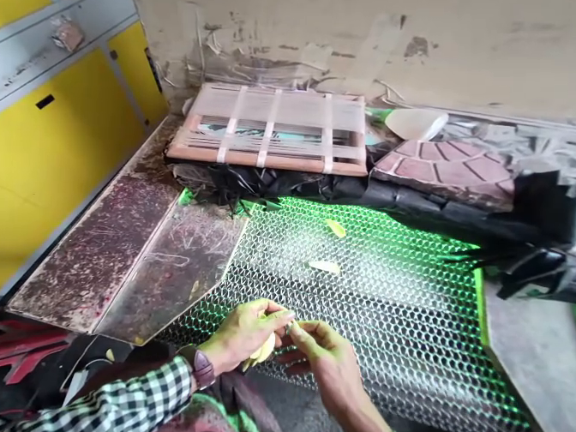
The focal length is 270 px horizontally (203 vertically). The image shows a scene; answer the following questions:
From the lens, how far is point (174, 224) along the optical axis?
1.619 feet

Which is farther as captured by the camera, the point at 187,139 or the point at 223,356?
the point at 187,139

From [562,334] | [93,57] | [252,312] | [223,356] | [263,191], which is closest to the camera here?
[223,356]

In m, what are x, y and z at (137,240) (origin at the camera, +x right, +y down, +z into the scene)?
(-0.271, 0.059, 0.449)

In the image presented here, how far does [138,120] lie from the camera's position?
4.144 feet

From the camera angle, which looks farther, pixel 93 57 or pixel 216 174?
pixel 93 57

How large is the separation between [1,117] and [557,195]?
1.312m

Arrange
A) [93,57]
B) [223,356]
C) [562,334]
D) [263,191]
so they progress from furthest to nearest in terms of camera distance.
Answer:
[93,57]
[562,334]
[263,191]
[223,356]

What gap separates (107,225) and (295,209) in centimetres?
37.5

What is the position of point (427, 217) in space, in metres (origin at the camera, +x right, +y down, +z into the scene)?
(0.205, 0.001, 0.457)

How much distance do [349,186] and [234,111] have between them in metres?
0.253

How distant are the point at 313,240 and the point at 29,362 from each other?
96.8 cm

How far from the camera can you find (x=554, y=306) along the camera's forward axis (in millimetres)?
536

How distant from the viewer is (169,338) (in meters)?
0.434

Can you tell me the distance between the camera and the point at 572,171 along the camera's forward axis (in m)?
0.501

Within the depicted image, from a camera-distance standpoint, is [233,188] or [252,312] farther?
[233,188]

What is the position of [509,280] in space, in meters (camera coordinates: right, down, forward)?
(0.316, 0.123, 0.466)

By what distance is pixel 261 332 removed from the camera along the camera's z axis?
35.6 cm

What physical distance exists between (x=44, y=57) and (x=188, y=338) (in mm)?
1182

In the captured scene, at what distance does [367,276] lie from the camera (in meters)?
0.539

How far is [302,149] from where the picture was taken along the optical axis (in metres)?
0.456

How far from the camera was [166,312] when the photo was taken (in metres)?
0.417

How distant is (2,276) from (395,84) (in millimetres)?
1523
